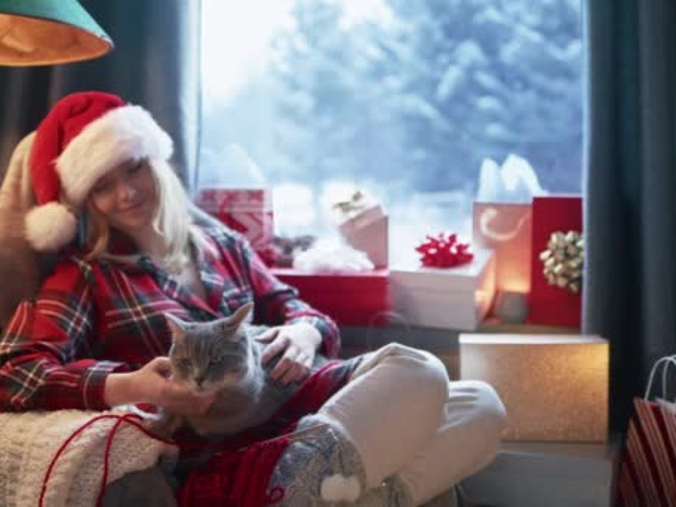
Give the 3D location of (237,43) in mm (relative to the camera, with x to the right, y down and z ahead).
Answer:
(-284, -596, 2439)

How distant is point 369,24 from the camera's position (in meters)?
2.38

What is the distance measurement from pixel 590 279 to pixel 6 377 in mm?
1238

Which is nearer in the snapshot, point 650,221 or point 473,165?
point 650,221

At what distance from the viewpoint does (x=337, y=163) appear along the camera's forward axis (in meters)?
2.46

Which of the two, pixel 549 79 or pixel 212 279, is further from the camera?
pixel 549 79

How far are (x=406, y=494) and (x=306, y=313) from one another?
1.64ft

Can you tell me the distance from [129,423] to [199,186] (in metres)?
1.04

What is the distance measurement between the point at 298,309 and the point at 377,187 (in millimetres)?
633

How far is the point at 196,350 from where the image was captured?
145 centimetres

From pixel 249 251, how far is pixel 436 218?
2.06 feet

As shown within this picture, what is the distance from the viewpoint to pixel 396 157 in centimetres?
242

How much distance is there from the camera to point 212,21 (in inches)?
95.3

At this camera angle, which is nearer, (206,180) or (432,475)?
(432,475)

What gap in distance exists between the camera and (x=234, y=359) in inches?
58.3

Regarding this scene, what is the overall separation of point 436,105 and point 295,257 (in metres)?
0.58

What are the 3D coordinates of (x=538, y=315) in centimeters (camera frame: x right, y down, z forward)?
(50, 15, 213)

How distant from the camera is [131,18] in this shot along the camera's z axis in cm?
216

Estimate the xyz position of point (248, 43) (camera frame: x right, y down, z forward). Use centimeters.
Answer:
(-26, -60, 244)

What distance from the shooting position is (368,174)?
2.45m

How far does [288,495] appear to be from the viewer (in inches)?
55.4
